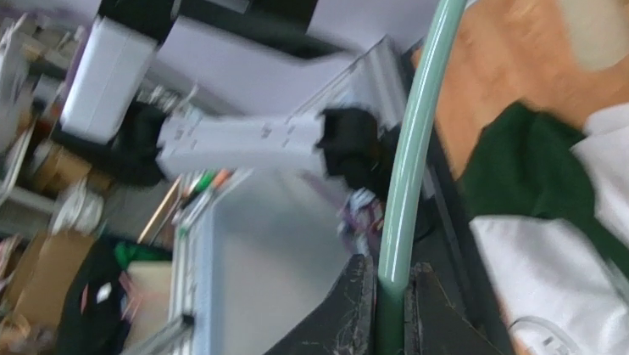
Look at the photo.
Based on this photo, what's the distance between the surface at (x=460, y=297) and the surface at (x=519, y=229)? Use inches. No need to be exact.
5in

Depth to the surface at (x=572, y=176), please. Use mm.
488mm

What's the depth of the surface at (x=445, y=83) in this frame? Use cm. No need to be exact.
78cm

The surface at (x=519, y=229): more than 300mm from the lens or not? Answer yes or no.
yes

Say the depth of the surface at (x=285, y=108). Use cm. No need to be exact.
104cm

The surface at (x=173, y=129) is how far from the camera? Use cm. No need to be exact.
69cm

